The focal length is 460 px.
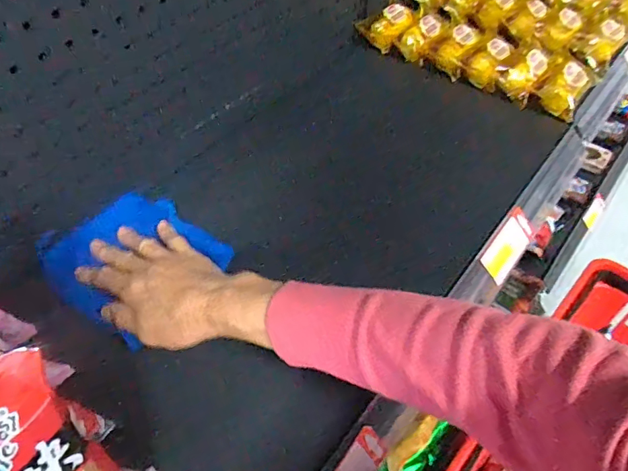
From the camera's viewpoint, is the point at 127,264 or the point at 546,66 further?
the point at 546,66

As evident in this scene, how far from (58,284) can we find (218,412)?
0.626 ft

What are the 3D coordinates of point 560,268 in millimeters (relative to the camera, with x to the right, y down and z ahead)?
(449, 61, 837)

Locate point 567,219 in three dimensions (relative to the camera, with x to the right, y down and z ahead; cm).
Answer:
(47.8, -3.1, 86.5)

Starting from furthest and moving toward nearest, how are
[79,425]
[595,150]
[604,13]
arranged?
1. [595,150]
2. [604,13]
3. [79,425]

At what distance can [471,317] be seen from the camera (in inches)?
11.28

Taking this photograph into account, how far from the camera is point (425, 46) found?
0.657 metres

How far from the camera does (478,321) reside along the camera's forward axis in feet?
0.923

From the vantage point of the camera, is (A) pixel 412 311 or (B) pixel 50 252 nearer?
(A) pixel 412 311

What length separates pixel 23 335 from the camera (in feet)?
1.354

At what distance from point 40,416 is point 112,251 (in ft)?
0.766

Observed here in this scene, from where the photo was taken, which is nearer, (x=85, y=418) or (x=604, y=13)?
(x=85, y=418)

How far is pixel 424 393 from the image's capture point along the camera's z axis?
289 millimetres

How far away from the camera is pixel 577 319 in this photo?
28.02 inches

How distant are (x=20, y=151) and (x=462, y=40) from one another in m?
0.555

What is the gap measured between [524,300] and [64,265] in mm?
653

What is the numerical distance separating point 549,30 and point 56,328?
0.747m

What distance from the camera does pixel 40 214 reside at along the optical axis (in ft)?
1.386

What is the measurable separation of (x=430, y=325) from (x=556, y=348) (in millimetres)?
71

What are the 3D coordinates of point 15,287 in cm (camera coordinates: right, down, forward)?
(-26.4, 4.6, 41.0)

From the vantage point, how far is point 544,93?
0.585 metres

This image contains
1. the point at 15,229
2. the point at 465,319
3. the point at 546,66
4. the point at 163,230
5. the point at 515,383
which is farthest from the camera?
the point at 546,66

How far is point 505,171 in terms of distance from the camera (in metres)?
0.657
